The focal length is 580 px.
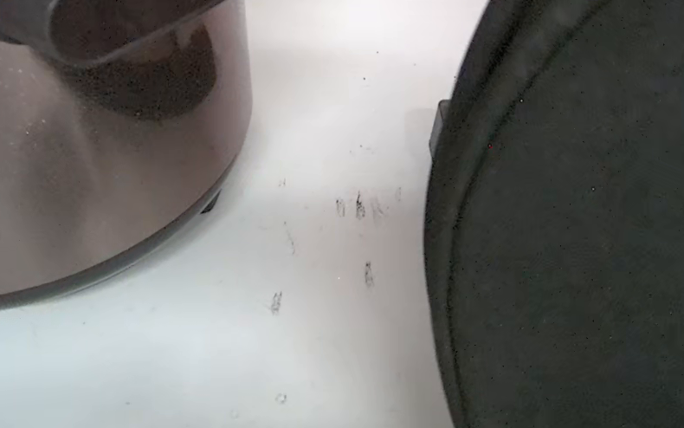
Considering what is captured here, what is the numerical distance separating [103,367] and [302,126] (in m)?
0.151

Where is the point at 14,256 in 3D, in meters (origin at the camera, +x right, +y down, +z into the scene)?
(-0.105, 0.012, 0.190)

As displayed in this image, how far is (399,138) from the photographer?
0.311 metres

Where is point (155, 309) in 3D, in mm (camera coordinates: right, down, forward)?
(-74, 34, 238)

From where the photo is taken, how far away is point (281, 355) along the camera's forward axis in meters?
0.227

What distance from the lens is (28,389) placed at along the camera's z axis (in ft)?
0.709

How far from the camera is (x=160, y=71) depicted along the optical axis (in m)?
0.183

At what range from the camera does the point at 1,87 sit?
0.494ft

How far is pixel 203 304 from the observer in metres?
0.240

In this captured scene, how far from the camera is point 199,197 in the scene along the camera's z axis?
0.754 ft

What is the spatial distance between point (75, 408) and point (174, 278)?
5.7cm

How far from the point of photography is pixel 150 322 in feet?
0.769

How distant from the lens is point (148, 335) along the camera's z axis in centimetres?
23.1

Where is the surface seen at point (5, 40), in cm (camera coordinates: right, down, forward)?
(-8.0, -3.9, 13.5)
